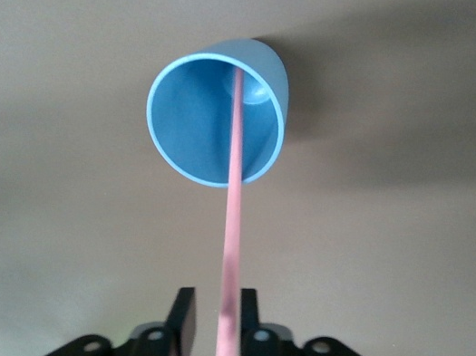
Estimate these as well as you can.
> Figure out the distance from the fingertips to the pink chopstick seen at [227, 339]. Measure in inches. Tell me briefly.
Measured from the fingertips, the pink chopstick seen at [227, 339] is 1.0 in away.
